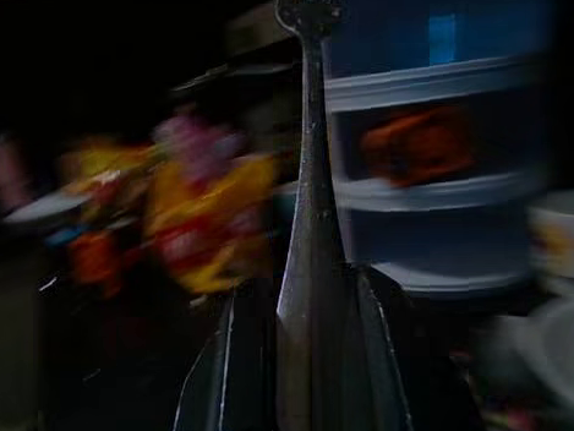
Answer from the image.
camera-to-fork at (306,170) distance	4.7 inches
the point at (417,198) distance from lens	18.6 inches
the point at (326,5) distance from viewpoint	5.6 inches
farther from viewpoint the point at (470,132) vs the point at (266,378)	the point at (470,132)
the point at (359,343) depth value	3.6 inches
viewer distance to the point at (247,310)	3.6 inches
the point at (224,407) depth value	2.7 inches
